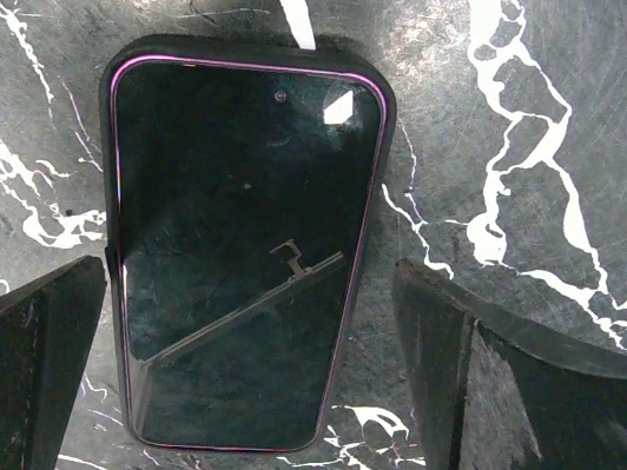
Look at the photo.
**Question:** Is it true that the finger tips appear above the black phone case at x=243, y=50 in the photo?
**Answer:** Nope.

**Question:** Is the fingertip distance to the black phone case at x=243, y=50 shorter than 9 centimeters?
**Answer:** Yep.

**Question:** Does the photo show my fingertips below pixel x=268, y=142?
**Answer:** Yep.

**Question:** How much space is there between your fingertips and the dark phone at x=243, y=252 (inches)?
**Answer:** 0.2 inches.

